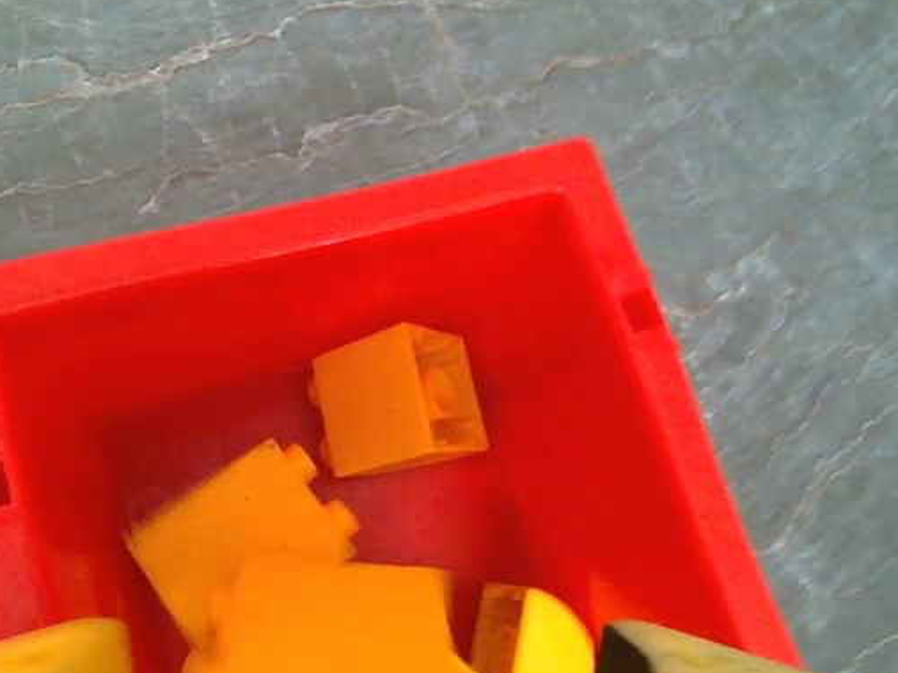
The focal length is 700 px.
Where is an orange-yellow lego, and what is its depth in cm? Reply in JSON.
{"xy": [396, 396], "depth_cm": 16.3}
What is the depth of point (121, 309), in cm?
12.0
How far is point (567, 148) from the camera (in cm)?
12.9
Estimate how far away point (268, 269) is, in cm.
12.2
